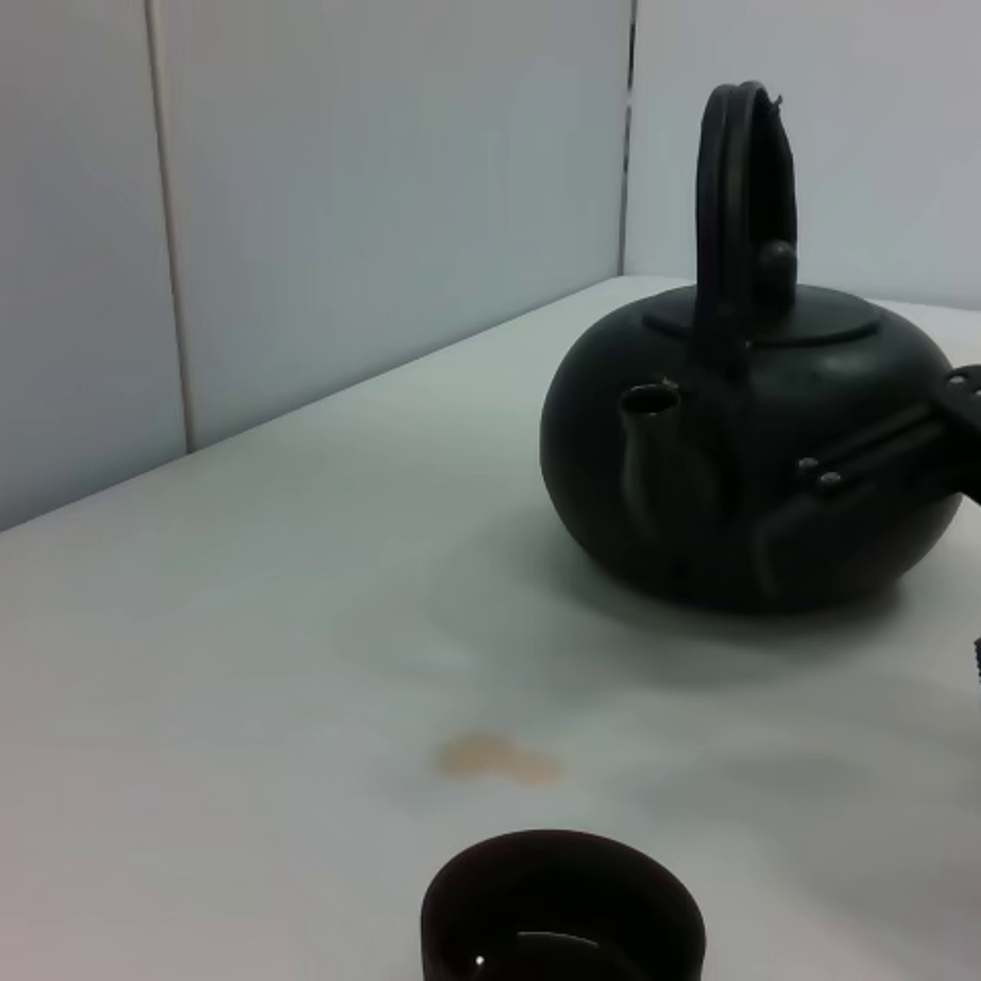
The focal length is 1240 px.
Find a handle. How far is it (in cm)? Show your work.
Position in the image: (742, 164)
Edges: (740, 369), (752, 83)
Apparent size = √((752 − 740)² + (369 − 83)²) = 286 px
Actual size ≈ 7.7 cm
Depth = focal length × actual size / apparent size = 1240 × 7.7 / 286 = 33.4 cm
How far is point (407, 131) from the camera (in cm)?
61.5
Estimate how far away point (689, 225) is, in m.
0.806
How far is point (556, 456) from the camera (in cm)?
39.5
